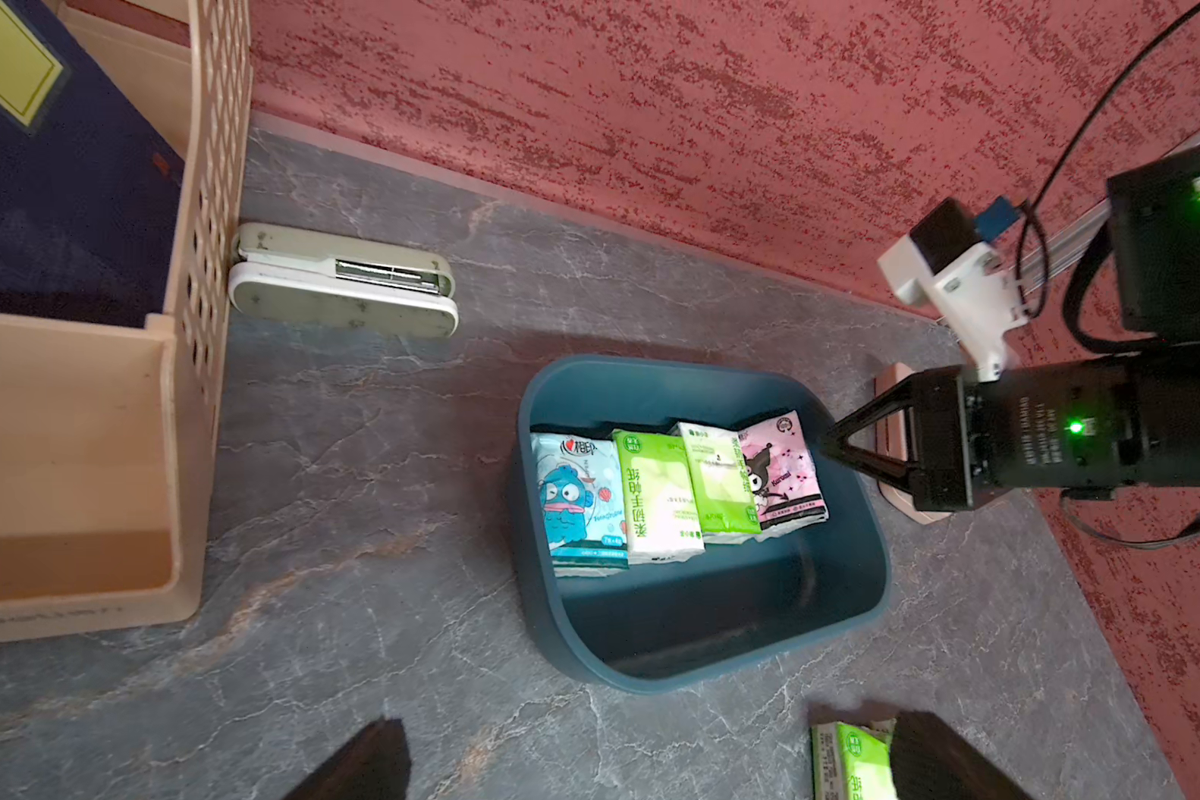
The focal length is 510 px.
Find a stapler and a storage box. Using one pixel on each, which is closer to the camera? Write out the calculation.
Stapler: pixel (343, 287), depth ≈ 26.3 cm
Storage box: pixel (716, 638), depth ≈ 31.9 cm
Compare the depths: 26.3 < 31.9
Closer to the camera: stapler
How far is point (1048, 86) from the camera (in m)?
0.465
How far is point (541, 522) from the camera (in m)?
0.221
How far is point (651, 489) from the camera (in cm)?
30.5
